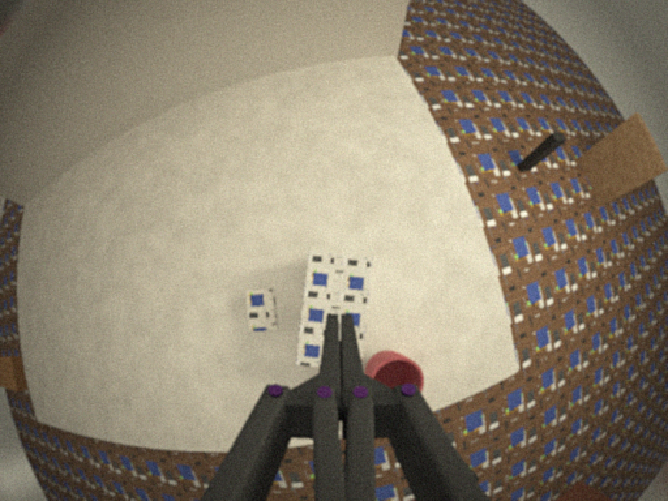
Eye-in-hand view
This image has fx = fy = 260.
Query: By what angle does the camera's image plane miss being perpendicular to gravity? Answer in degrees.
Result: About 12 deg.
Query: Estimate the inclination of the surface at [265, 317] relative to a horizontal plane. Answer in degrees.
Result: About 0 deg.
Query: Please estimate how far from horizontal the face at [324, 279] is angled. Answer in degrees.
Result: About 0 deg.
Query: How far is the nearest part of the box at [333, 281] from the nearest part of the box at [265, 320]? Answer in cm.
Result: About 5.2cm.
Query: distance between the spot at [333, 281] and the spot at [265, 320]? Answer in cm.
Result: About 16.2cm.
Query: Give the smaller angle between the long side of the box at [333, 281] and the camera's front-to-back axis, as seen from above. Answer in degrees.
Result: About 10 deg.
